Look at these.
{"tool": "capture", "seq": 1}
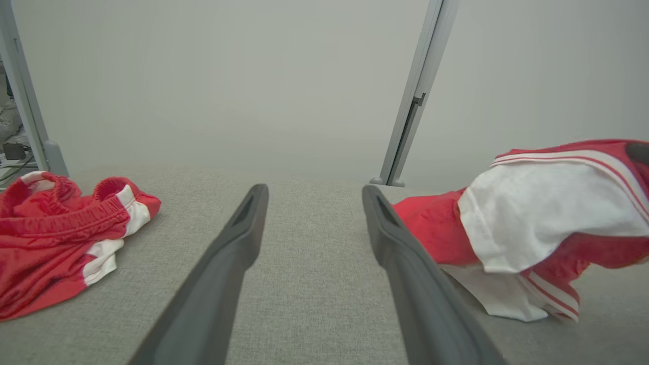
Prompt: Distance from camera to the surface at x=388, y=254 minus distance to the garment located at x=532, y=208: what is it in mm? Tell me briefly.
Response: Depth difference is -114 mm.

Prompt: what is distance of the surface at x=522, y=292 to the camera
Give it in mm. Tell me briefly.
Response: That's 244 mm.

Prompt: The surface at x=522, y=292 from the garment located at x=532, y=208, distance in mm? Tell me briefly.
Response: ~109 mm

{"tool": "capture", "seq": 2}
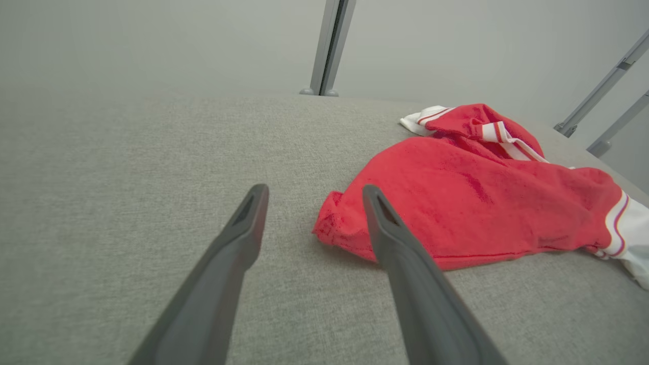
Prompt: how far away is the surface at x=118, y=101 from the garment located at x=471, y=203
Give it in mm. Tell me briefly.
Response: Around 359 mm.

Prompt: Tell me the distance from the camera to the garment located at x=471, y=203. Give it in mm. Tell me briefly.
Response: Somewhere near 195 mm.

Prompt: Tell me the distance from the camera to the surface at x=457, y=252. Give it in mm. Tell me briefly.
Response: 176 mm, roughly.

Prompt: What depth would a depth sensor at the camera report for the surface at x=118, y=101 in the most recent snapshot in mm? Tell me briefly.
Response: 256 mm or so.

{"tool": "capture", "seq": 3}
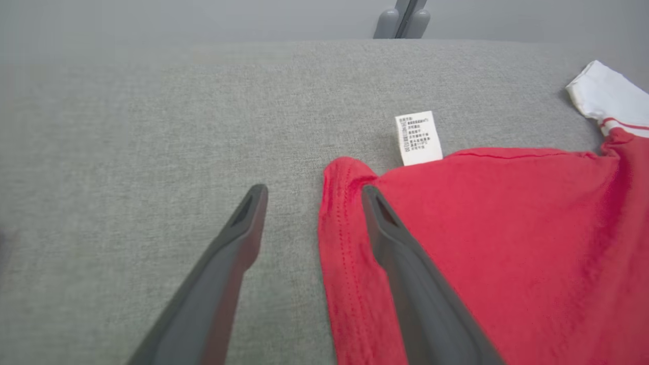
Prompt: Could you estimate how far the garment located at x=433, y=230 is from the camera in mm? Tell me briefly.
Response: It's about 148 mm away.

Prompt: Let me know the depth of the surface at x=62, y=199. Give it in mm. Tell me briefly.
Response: Its depth is about 141 mm.

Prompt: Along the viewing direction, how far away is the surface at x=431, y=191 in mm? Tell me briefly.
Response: The camera is 158 mm from the surface at x=431, y=191.

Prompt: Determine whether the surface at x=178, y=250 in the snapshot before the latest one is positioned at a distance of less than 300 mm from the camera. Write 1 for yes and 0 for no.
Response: 1

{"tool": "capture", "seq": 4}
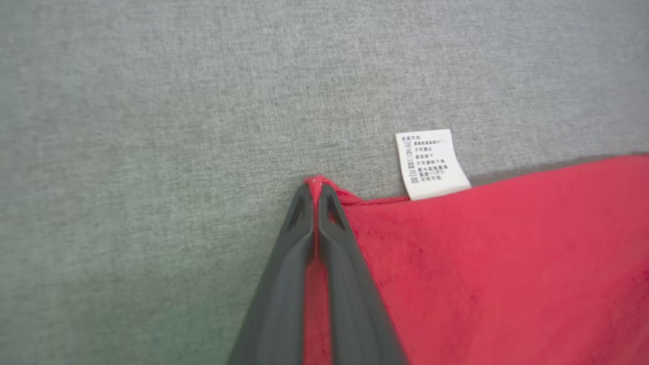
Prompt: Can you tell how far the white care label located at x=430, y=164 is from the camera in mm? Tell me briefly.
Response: 107 mm.

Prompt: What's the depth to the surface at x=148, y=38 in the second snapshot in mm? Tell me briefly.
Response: It's roughly 473 mm from the lens.

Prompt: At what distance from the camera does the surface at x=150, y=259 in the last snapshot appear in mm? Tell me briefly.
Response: I'd estimate 88 mm.

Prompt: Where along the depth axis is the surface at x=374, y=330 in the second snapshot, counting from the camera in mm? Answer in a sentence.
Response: The surface at x=374, y=330 in the second snapshot sits about 145 mm away.

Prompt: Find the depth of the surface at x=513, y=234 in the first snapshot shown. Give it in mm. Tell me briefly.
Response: 197 mm, roughly.

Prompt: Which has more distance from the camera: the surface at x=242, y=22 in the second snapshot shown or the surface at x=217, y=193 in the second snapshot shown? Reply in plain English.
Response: The surface at x=242, y=22 in the second snapshot shown, I'd say.

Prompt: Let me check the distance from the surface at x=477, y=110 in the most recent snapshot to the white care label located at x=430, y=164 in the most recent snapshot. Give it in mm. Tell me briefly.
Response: About 37 mm.

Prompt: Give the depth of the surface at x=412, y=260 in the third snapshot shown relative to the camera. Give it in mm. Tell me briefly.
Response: 70 mm from the camera.

